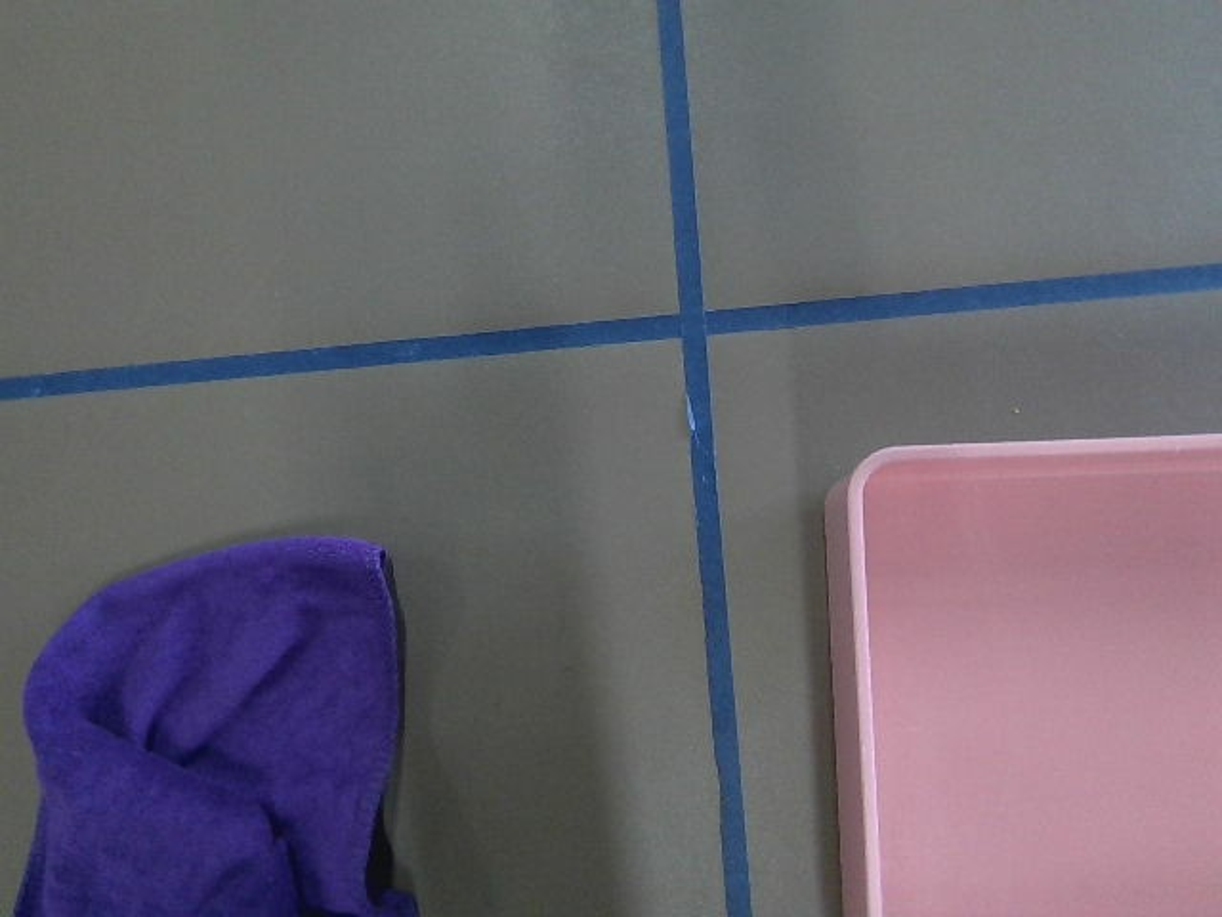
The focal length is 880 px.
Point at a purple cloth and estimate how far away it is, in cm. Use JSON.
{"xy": [209, 734], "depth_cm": 37.5}
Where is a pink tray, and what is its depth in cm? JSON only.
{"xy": [1039, 667], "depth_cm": 35.3}
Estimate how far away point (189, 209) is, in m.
0.386
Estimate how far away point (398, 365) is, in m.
0.379
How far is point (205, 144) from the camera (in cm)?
38.6
